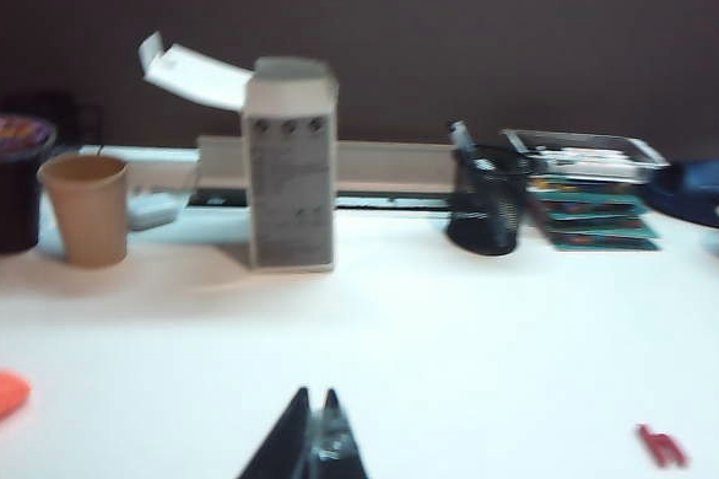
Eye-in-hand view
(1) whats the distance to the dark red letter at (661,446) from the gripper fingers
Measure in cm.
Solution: 37.5 cm
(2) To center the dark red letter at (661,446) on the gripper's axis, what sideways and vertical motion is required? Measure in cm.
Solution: 20.4 cm to the right / 25.7 cm down
